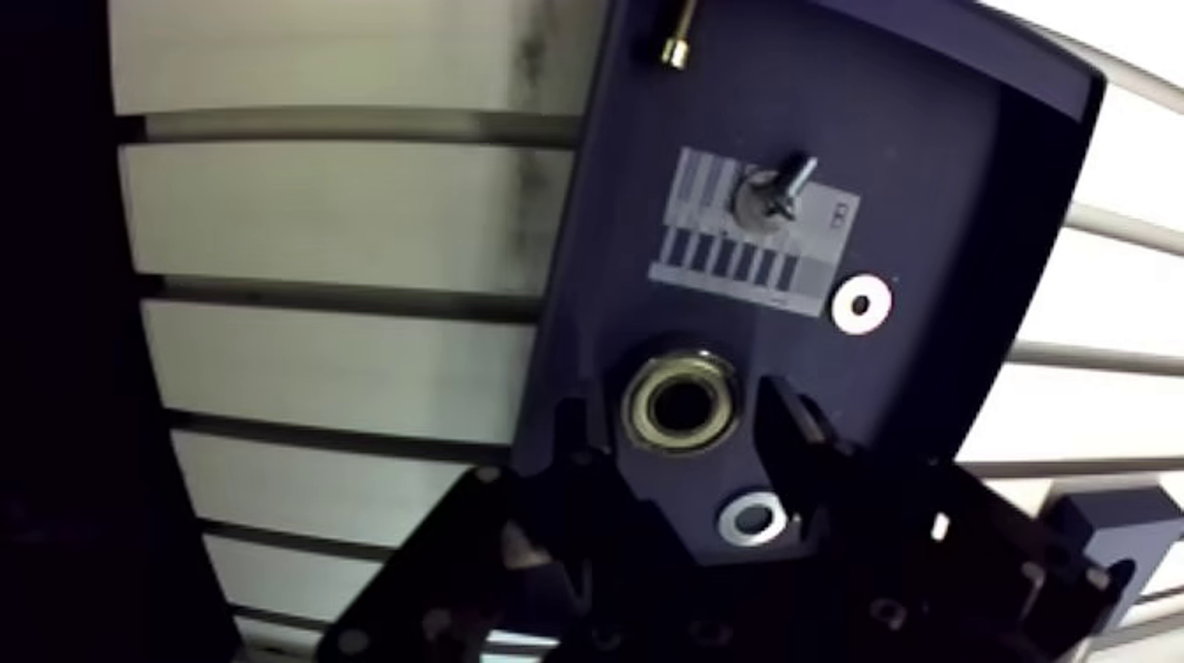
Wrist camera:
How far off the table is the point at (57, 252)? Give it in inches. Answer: roughly 0.7 inches
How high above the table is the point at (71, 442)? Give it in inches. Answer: roughly 1.2 inches
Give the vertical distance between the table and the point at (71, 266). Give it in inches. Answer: roughly 0.6 inches
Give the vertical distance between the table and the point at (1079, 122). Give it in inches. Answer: roughly 1.1 inches
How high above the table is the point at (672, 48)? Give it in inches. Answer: roughly 0.6 inches
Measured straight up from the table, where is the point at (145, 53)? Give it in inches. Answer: roughly 0.0 inches
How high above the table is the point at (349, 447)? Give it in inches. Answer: roughly 0.0 inches
